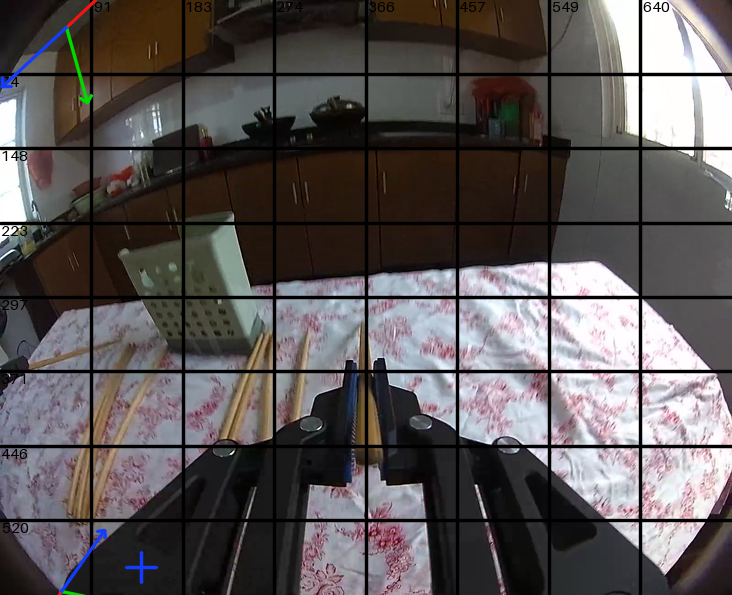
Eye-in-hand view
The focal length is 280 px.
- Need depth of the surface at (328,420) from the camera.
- 8.4cm
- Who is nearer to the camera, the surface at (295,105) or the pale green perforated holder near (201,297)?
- The pale green perforated holder near (201,297)
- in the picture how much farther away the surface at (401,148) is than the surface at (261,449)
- 114.1cm
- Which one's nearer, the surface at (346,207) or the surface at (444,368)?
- The surface at (444,368)
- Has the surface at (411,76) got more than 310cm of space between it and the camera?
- Nope
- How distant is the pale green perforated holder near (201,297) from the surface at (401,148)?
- 124.5cm
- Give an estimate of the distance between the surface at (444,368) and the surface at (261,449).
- 22.3cm
